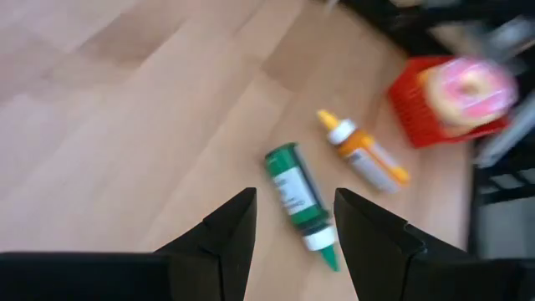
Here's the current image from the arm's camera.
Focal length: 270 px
**Seen from the camera, does reaching the green bottle at (285, 163) from its left put the hand between the pink-iced donut at (471, 87) and the green bottle at (285, 163)?**
no

**Suppose the wrist-camera picture is spun 180 degrees. Of the pink-iced donut at (471, 87) or the green bottle at (285, 163), which ends up closer to the image's bottom?**
the pink-iced donut

**If the image were rotated by 180 degrees, would the pink-iced donut at (471, 87) lie to the right or left of the green bottle at (285, 163)?**
left

**Suppose the robot wants the red basket at (420, 122) to leave its view as fast as possible. Should it rotate the camera left or right?**
left

